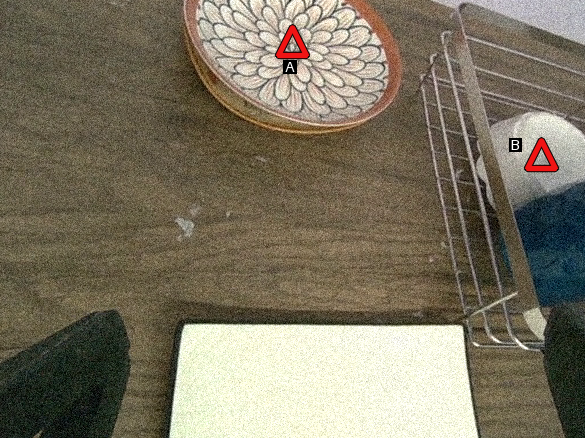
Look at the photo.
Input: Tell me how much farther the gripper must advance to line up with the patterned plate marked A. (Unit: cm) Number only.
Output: 37.7
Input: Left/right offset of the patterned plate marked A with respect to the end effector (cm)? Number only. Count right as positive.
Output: -4.1
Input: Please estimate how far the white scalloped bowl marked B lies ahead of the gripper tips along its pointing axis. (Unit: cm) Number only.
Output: 32.1
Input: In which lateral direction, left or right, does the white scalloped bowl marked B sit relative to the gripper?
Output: right
